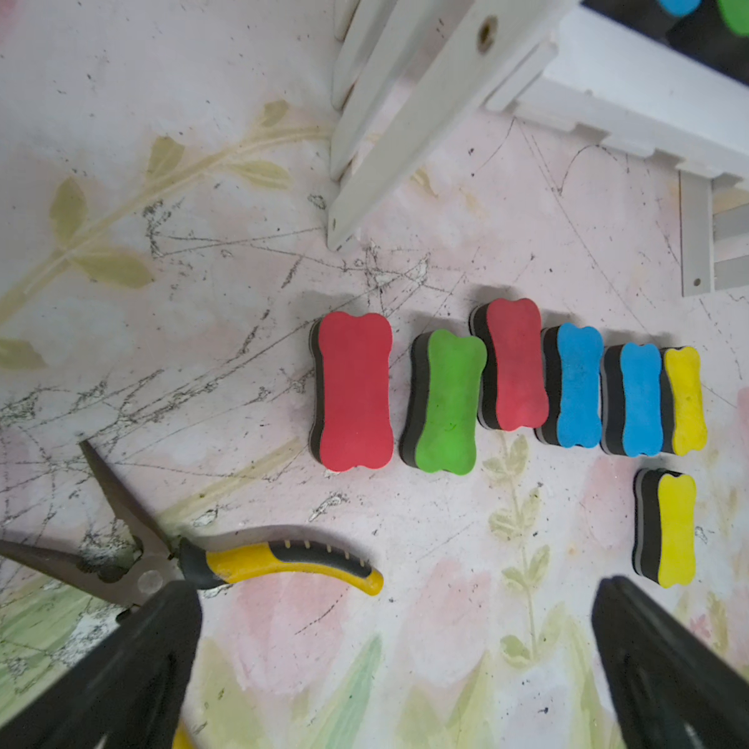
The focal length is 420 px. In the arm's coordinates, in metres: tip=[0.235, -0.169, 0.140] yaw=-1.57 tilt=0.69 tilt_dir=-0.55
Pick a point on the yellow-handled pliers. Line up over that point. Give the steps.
Yellow-handled pliers: at (284, 560)
Where the gripper would land: (297, 498)
Gap right in the picture ≈ -0.007 m
Gap up in the picture ≈ -0.023 m
Picture right, in the arm's axes = (cos(yaw), sin(yaw)) = (cos(-1.57), sin(-1.57)) = (0.001, -1.000)
Picture up, in the arm's axes = (-sin(yaw), cos(yaw)) = (1.000, 0.001)
Move = gap right · picture right + gap up · picture up = -0.007 · (0.001, -1.000) + (-0.023) · (1.000, 0.001) = (-0.023, 0.007) m
Target = tip + move = (0.235, -0.169) + (-0.023, 0.007) = (0.212, -0.162) m
Length of the move = √((-0.023)² + 0.007²) = 0.024 m
Already lined up (within 0.02 m)? 0.024 ≥ 0.02, so no
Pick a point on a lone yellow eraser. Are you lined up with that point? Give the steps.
Lone yellow eraser: at (675, 528)
Where the gripper would land: (297, 498)
Gap right in the picture ≈ 0.256 m
Gap up in the picture ≈ -0.035 m
Picture right, in the arm's axes = (cos(yaw), sin(yaw)) = (cos(-1.57), sin(-1.57)) = (0.001, -1.000)
Picture up, in the arm's axes = (-sin(yaw), cos(yaw)) = (1.000, 0.001)
Move = gap right · picture right + gap up · picture up = 0.256 · (0.001, -1.000) + (-0.035) · (1.000, 0.001) = (-0.035, -0.256) m
Target = tip + move = (0.235, -0.169) + (-0.035, -0.256) = (0.200, -0.425) m
Length of the move = √((-0.035)² + (-0.256)²) = 0.258 m
Lined up (within 0.02 m)? 0.258 ≥ 0.02, so no
